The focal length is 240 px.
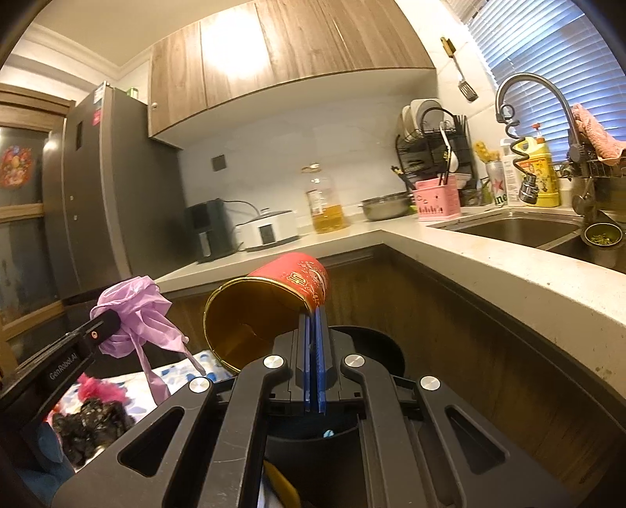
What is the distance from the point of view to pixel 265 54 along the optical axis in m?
0.869

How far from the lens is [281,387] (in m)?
0.075

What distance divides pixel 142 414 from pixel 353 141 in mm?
1483

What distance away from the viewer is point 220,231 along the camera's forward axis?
1183mm

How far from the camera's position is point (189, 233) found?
1137mm

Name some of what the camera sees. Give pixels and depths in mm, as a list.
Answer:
- black bin [375, 344]: 330 mm
- counter [489, 265]: 225 mm

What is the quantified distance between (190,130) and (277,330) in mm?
1368

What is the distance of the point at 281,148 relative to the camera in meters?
1.300

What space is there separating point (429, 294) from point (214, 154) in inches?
54.34

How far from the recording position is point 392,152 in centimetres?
128.4

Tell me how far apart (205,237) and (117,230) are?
449 millimetres

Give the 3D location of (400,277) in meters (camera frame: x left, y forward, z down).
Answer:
(-0.289, 0.751, 0.069)

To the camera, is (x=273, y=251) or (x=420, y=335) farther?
(x=273, y=251)

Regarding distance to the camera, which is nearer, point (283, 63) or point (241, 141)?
point (283, 63)

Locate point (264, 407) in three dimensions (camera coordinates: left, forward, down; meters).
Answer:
(0.015, 0.065, 0.048)

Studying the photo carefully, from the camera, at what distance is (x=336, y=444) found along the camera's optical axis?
0.166m

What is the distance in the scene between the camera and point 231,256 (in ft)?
3.665
